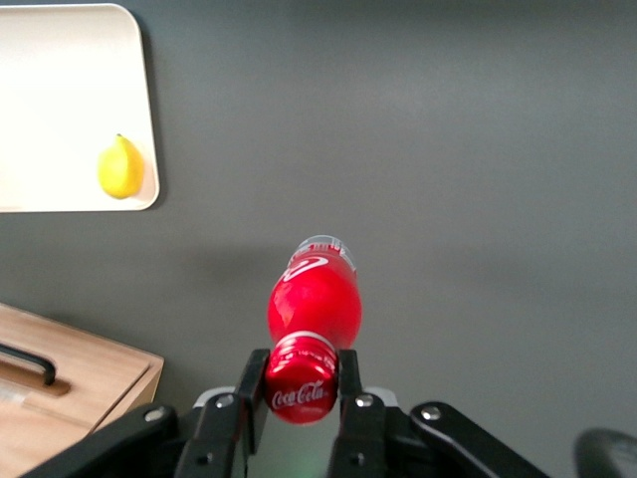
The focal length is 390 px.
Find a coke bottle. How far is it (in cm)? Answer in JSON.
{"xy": [315, 309], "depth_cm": 17.5}
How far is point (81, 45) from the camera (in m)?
0.504
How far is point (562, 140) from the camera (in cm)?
51.5
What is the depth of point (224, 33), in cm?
49.9
